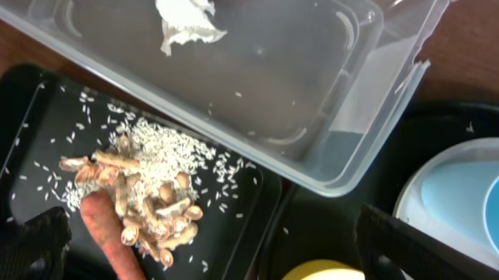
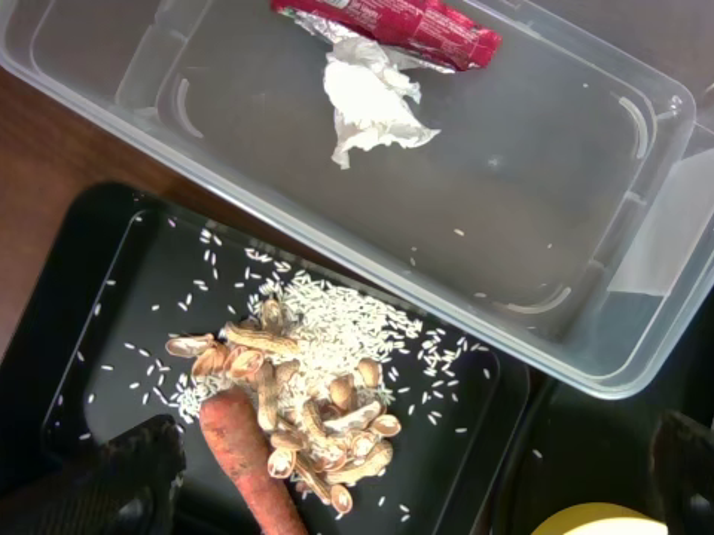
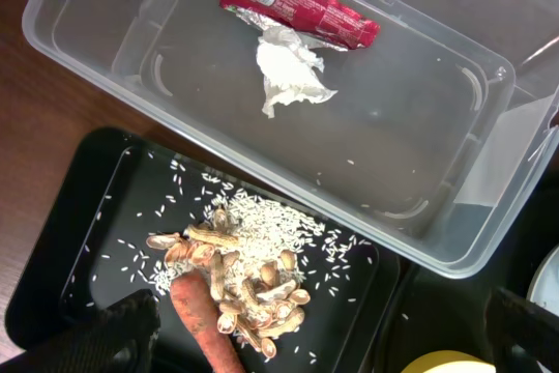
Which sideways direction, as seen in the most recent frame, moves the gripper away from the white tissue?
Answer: right
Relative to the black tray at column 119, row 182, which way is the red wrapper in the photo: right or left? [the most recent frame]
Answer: right
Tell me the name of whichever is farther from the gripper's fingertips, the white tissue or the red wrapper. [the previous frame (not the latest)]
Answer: red wrapper
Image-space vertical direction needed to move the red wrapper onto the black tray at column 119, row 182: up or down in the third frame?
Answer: down
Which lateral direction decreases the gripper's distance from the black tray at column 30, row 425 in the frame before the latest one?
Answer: left
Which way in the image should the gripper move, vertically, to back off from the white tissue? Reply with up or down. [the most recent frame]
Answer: down
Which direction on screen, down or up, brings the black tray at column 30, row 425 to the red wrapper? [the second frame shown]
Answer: up
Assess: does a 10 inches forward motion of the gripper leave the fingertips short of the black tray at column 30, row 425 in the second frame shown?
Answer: No.
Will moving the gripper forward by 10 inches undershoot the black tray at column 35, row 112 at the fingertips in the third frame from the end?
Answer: No.
